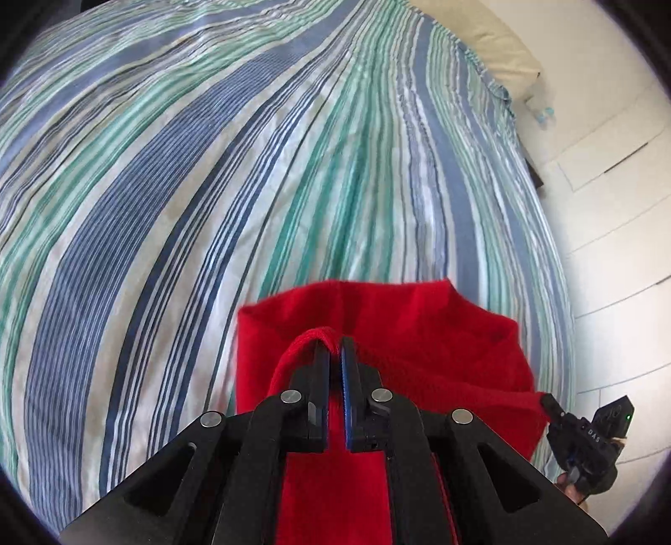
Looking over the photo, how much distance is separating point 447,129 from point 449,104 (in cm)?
24.3

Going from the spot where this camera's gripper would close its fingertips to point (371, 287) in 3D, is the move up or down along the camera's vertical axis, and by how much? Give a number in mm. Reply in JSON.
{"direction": "up", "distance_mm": 28}

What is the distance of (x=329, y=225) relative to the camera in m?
0.198

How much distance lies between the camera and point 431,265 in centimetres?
23.9

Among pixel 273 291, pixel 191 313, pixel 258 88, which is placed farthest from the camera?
pixel 258 88

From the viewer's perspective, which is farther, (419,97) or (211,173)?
(419,97)

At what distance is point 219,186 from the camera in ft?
0.553

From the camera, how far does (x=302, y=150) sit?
8.47 inches

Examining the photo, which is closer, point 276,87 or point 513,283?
point 276,87

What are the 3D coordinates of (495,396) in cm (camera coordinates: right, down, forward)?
(13.9, 10.1, 17.3)

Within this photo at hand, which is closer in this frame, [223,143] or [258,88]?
[223,143]

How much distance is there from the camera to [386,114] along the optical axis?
13.30 inches

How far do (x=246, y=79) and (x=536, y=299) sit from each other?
1.836ft

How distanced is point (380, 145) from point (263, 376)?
278 mm

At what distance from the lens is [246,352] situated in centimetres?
13.4

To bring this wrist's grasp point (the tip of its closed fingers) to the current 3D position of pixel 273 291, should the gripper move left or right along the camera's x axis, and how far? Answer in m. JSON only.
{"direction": "left", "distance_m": 0.038}

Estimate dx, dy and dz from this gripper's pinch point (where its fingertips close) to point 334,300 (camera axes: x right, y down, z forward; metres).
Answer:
(0.002, -0.020, 0.036)

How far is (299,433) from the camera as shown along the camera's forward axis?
6.4cm

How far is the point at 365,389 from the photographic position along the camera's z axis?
8.1 centimetres

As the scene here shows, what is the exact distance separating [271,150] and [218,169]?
5.3cm

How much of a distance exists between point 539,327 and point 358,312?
1.264ft

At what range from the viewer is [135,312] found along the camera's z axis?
117 mm

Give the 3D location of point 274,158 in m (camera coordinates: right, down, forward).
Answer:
(-0.049, -0.102, 0.199)

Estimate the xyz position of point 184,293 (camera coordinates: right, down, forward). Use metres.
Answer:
(-0.089, 0.009, 0.136)

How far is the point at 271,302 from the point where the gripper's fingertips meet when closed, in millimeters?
47

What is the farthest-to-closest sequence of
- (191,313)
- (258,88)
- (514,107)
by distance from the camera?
(514,107) → (258,88) → (191,313)

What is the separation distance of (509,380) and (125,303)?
1.126 feet
